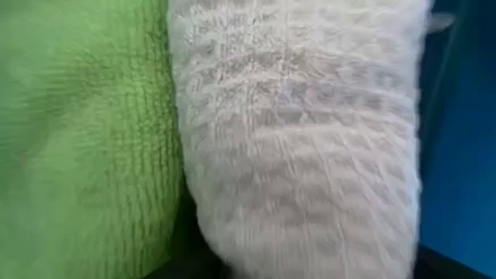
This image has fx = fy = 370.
Which one are the fingertips closer to: the green towel at 56,146 or the grey-beige towel at 303,135?
A: the green towel
B: the grey-beige towel

B

